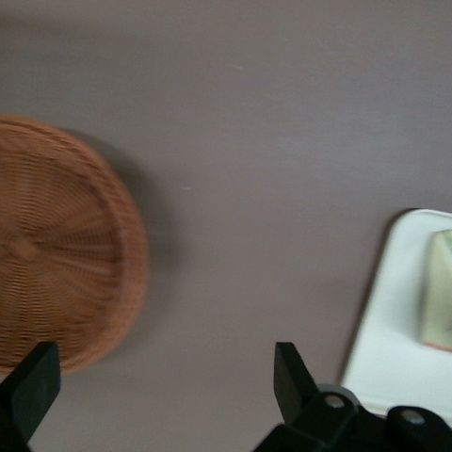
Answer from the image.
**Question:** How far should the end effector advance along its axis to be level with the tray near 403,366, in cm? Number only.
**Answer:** 26.8

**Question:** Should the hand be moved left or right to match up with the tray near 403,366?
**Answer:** right

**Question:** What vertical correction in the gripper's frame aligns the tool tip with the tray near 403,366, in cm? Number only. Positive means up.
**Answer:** -16.5

